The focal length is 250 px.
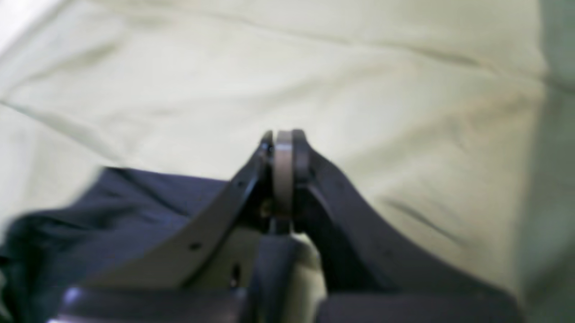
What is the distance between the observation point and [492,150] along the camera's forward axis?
0.689ft

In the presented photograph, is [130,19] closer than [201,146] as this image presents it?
No

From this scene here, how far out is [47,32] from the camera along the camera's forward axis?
413 mm

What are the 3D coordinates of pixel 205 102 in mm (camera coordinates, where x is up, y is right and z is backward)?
(68, -95, -285)

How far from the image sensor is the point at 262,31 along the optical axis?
32.2 cm

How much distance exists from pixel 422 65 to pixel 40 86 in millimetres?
508

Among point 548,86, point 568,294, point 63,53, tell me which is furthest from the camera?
point 63,53

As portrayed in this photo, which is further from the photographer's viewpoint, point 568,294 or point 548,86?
point 548,86

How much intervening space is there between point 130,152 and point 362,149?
24.4 centimetres

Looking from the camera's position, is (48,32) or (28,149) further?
(48,32)

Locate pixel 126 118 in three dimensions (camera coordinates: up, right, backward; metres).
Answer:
(0.052, -0.194, -0.293)

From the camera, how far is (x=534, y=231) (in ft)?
0.585

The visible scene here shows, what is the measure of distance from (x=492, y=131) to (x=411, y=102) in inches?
2.86

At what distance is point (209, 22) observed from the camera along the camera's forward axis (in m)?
0.347

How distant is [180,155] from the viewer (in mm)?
256

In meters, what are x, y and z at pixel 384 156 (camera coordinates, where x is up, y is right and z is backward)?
(0.005, 0.087, -0.222)

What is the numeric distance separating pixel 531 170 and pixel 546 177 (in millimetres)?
11

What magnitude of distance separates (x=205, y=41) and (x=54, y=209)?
10.24 inches

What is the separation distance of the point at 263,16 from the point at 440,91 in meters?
0.242

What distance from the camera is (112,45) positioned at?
365 mm

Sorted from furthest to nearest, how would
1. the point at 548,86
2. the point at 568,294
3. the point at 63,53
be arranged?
the point at 63,53 > the point at 548,86 > the point at 568,294

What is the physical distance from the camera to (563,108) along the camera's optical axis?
21.5 centimetres

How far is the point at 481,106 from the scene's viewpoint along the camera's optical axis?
9.00 inches
